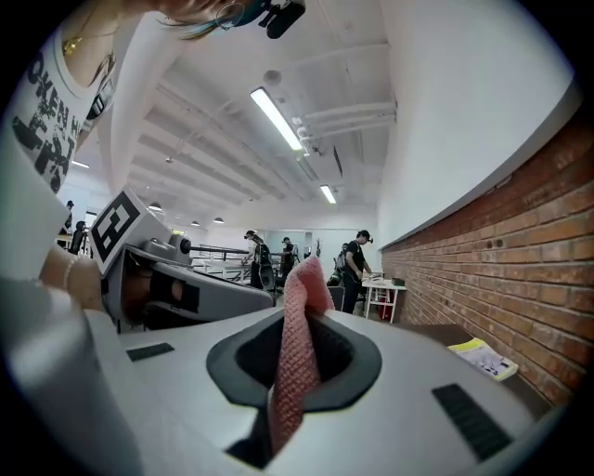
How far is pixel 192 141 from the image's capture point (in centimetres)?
244.3

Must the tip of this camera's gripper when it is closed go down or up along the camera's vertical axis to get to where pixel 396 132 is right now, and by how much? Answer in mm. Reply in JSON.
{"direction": "up", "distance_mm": 1400}

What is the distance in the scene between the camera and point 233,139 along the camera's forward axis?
8.225 ft

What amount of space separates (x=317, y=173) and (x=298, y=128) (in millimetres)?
1369

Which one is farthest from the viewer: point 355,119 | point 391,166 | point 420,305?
point 391,166

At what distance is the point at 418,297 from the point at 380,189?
353.5 cm

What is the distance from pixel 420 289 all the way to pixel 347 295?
1168 millimetres

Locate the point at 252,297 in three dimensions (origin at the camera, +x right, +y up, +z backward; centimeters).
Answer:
(-3.6, -4.8, -10.1)

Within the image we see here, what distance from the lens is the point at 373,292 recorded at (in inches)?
73.19

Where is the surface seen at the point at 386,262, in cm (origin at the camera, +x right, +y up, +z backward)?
(235.8, -73.2, -334.5)

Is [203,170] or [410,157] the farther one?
[203,170]

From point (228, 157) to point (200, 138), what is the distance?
0.923 m

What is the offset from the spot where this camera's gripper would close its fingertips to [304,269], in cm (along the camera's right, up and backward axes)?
(1.2, 2.6, -0.1)

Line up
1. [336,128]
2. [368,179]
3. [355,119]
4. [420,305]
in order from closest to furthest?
1. [420,305]
2. [355,119]
3. [336,128]
4. [368,179]

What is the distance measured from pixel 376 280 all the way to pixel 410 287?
0.571 metres

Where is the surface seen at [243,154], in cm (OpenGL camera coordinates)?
(-145.7, 213.6, -326.3)

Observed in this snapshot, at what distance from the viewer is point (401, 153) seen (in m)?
1.358

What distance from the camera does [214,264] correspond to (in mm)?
2608

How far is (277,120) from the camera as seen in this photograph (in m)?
1.619

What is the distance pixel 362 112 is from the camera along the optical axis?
4.209 ft

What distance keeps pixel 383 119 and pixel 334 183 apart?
2.309m

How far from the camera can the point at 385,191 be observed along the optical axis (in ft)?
9.142

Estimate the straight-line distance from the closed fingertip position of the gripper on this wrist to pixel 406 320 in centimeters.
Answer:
212.9

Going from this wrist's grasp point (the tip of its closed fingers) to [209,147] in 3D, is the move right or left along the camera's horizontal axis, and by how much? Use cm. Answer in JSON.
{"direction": "left", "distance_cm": 226.4}

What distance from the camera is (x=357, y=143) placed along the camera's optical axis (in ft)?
7.472

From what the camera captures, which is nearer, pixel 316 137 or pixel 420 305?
pixel 420 305

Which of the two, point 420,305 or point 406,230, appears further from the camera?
point 406,230
